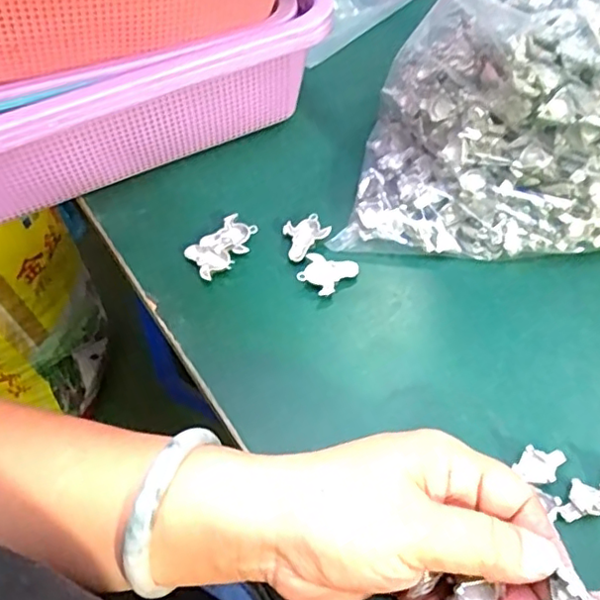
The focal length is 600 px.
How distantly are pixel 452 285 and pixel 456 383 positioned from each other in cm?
6.5

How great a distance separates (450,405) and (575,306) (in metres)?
0.099

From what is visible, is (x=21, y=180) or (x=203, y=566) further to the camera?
(x=21, y=180)

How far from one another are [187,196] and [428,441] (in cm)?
25.7

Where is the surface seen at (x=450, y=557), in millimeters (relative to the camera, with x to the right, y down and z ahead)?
(52, 89, 205)

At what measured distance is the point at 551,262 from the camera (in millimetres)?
361

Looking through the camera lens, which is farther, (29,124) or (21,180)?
(21,180)

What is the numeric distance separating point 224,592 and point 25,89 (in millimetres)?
335

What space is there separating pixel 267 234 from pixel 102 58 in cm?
14.4

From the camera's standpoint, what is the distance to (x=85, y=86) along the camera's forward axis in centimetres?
34.2

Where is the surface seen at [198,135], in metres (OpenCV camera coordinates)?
(-0.071, -0.116, 0.417)

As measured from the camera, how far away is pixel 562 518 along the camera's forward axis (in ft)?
0.878

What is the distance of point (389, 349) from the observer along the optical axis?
13.07 inches

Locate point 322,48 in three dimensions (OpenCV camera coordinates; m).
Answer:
(0.019, -0.217, 0.512)

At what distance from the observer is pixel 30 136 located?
1.094 feet

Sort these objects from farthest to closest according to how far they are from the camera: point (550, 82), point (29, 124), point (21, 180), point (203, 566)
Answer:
point (21, 180) → point (29, 124) → point (550, 82) → point (203, 566)

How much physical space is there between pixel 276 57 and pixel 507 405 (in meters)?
0.252

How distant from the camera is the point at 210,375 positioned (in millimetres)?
327

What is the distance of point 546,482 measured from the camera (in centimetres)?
27.4

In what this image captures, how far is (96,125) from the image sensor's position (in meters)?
0.354

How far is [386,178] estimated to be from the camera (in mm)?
389

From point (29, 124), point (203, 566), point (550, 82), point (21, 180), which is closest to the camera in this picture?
point (203, 566)

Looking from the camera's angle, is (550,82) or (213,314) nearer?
(550,82)
